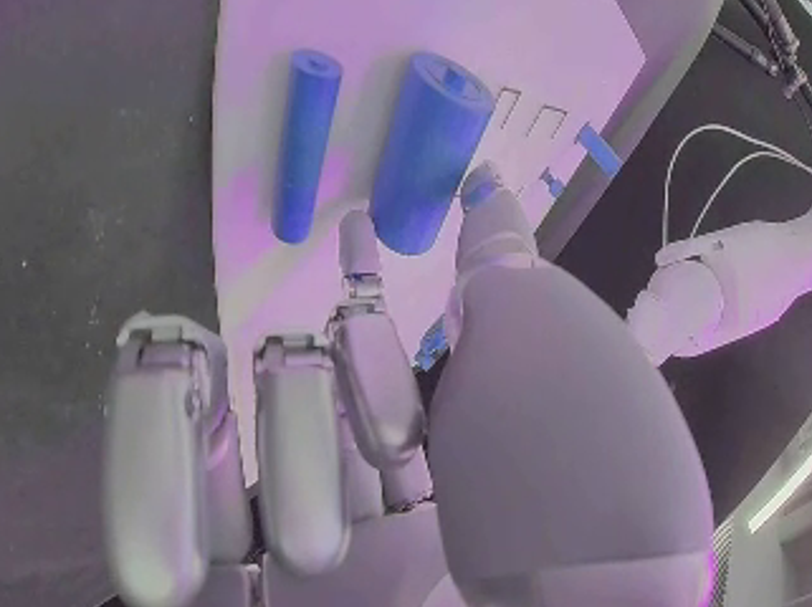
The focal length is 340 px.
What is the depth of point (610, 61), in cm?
23.6
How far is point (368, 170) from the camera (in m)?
0.137
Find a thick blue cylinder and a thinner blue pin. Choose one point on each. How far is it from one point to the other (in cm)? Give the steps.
Thick blue cylinder: at (428, 155), depth ≈ 11.5 cm
Thinner blue pin: at (307, 145), depth ≈ 8.7 cm
Difference in the image plane ≈ 3.4 cm
Depth difference = 11.5 - 8.7 = 2.8 cm
Distance = sqrt(difference in the image plane^2 + depth difference^2) = sqrt(3.4^2 + 2.8^2) = 4.4 cm
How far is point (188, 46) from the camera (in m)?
0.061
